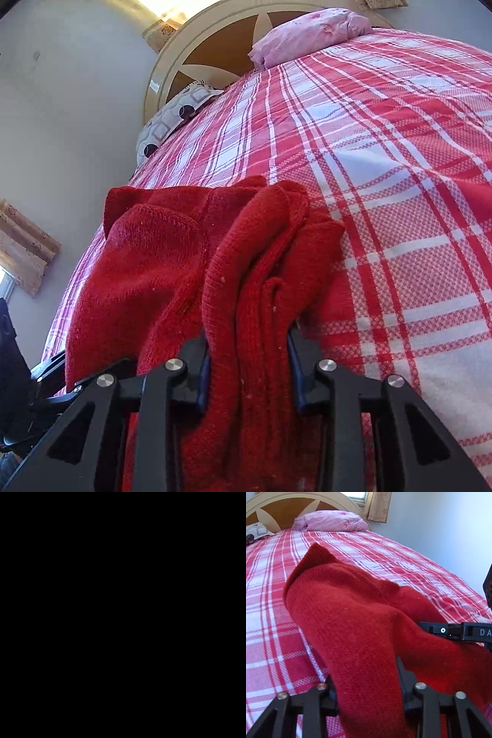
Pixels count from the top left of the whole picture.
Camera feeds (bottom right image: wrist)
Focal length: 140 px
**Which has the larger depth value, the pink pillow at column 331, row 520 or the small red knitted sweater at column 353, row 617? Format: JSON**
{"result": "pink pillow"}

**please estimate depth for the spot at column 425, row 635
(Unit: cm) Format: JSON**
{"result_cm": 14}

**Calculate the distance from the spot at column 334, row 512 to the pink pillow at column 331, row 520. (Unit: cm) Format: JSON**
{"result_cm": 18}

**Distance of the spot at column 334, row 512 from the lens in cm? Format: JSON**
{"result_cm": 90}

